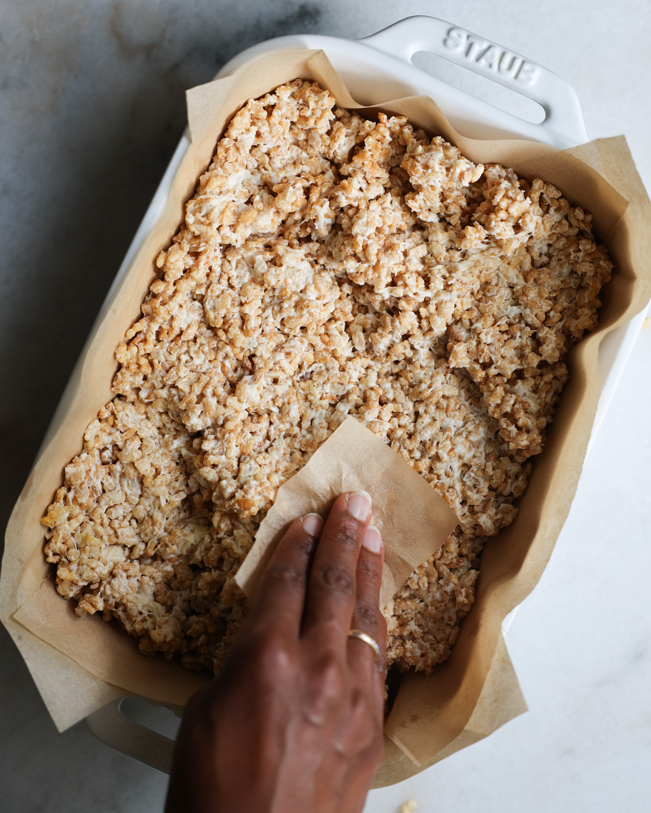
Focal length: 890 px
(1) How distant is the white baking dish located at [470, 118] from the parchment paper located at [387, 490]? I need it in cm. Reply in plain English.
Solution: Measured point to point, the parchment paper located at [387, 490] and the white baking dish located at [470, 118] are 18.6 cm apart.
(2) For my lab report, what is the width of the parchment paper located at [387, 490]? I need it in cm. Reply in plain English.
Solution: The parchment paper located at [387, 490] is approximately 9.2 cm in width.
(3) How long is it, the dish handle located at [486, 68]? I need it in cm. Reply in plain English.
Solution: The longest measurement of the dish handle located at [486, 68] is around 10.2 cm.
